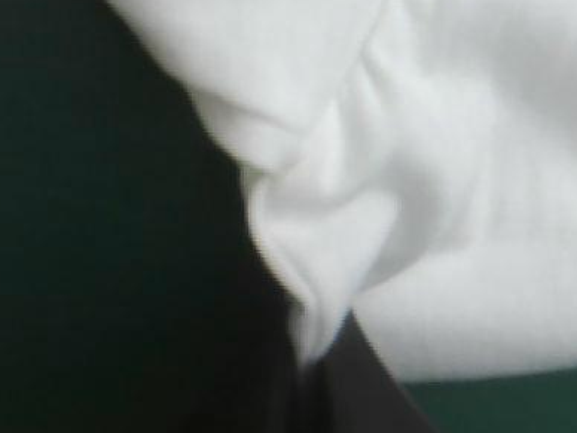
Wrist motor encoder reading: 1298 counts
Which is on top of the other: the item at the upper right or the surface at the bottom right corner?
The item at the upper right, a white cloth, is on top of the surface.
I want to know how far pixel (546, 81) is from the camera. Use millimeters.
approx. 114 mm
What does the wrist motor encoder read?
The wrist motor encoder reads 1298 counts.
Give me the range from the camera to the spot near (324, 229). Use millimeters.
approx. 105 mm
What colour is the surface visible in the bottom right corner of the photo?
Dark green
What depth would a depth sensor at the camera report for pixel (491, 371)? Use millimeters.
approx. 129 mm
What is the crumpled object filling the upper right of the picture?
A cloth
